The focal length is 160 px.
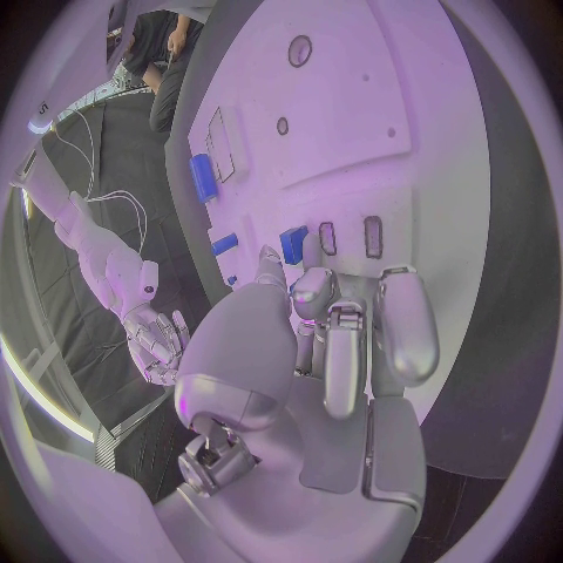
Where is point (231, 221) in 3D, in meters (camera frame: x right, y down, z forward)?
(-0.074, -0.072, 0.215)

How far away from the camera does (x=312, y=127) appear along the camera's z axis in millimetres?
91

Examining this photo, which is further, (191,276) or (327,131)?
(191,276)

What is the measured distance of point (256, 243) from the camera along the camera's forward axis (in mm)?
209

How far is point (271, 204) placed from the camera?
16.1 cm

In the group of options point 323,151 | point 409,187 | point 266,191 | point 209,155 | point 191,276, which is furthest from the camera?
point 191,276

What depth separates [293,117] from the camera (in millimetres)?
96

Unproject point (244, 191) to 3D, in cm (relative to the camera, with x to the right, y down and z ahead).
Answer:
(-4.9, -9.3, 18.4)

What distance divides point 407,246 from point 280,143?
0.383ft

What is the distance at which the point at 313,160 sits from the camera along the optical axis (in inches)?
4.03

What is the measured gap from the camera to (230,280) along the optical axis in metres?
0.278

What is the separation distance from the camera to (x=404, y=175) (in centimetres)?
7.0

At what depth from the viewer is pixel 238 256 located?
24.1 centimetres

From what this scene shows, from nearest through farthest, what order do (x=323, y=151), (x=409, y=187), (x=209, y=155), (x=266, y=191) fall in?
1. (x=409, y=187)
2. (x=323, y=151)
3. (x=266, y=191)
4. (x=209, y=155)

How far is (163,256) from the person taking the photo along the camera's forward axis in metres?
0.837

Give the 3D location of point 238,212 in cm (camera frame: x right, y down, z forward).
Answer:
(-6.3, -8.1, 21.2)

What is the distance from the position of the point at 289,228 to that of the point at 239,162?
3.25 inches

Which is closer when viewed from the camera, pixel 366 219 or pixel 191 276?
pixel 366 219

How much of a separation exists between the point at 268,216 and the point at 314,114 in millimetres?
102

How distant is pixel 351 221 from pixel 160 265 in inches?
43.35

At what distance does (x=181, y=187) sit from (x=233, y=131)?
377 millimetres

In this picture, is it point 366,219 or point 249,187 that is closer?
point 366,219
